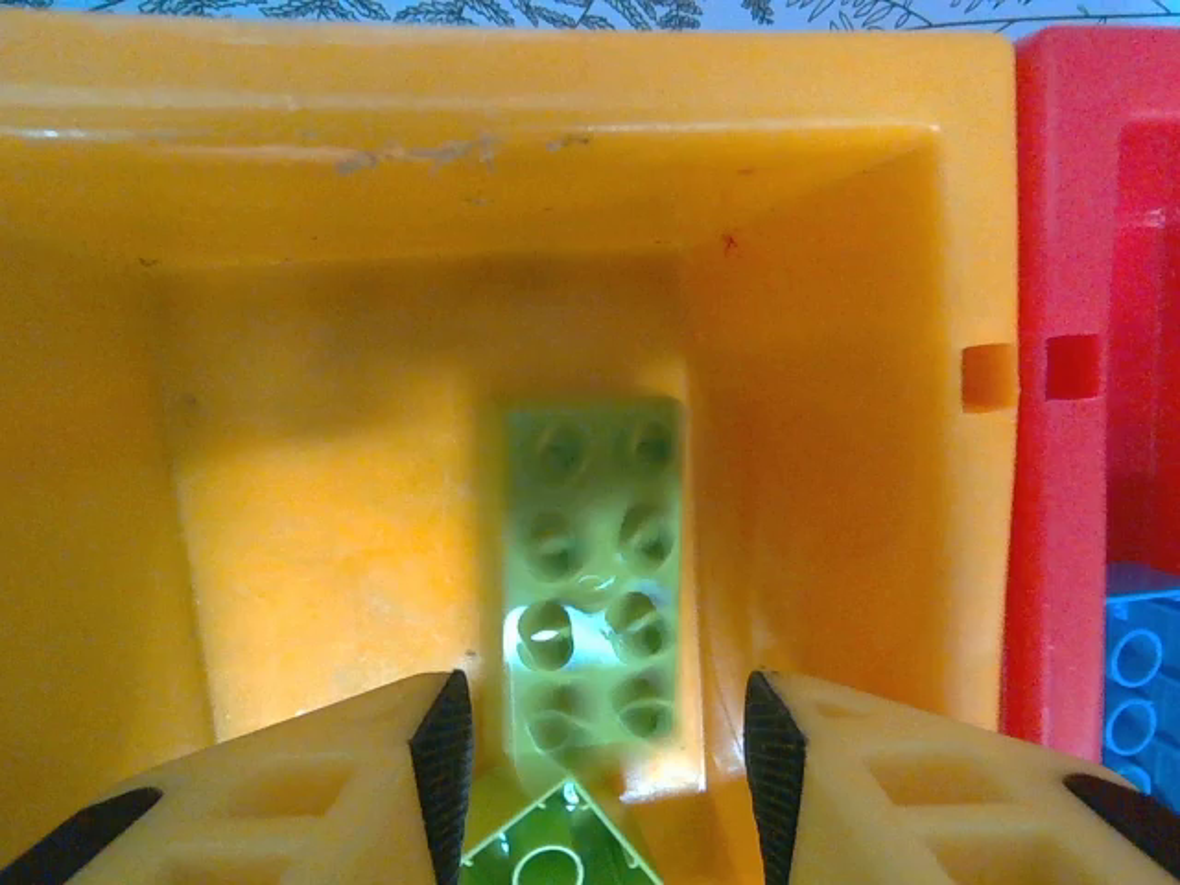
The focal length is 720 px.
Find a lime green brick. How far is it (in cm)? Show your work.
Position in the image: (590, 552)
Edges: (592, 395), (592, 780)
Size in pixels = 780 - 395 = 385 px
Physical size ≈ 7.4 cm
Distance from the camera = focal length * physical size / size in pixels = 720 * 7.4 / 385 = 13.8 cm
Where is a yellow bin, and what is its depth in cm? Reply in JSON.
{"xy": [369, 166], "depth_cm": 7.1}
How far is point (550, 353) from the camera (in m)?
0.139
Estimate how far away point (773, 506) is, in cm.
11.8
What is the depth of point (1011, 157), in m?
0.073
